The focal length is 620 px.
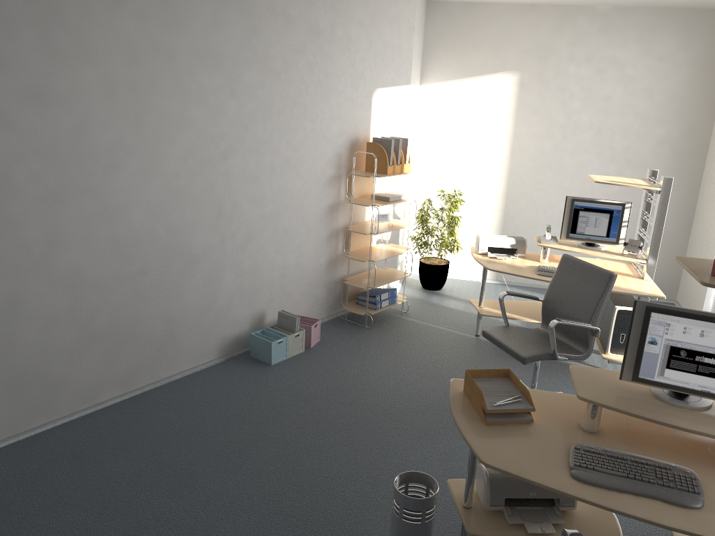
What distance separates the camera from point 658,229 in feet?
16.0

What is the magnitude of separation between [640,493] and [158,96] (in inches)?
134

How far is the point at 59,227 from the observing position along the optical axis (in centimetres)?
361

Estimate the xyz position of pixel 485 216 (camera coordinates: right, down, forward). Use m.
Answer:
(1.45, -0.58, 6.98)

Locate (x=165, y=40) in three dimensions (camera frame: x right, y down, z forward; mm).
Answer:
(-1199, -1426, 3872)

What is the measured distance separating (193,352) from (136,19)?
2297 millimetres

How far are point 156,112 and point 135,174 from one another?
42 centimetres

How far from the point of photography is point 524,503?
2.88 m

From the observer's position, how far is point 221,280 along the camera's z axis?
467cm

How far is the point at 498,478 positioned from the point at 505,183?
4.53 meters

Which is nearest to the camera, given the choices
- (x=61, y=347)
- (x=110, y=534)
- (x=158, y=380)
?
(x=110, y=534)

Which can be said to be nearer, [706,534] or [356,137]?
[706,534]

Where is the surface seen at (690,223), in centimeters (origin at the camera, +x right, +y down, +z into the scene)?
(352, -47, 655)

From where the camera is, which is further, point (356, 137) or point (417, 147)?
point (417, 147)

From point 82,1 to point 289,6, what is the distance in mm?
1614

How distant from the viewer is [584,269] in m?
4.18

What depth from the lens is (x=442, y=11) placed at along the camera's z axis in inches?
256

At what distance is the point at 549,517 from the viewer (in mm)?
2806

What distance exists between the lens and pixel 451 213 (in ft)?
21.8

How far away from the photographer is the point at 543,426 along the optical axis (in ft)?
8.93

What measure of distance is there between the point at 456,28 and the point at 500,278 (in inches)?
110

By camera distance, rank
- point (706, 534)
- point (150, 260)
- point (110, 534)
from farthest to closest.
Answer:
point (150, 260) → point (110, 534) → point (706, 534)
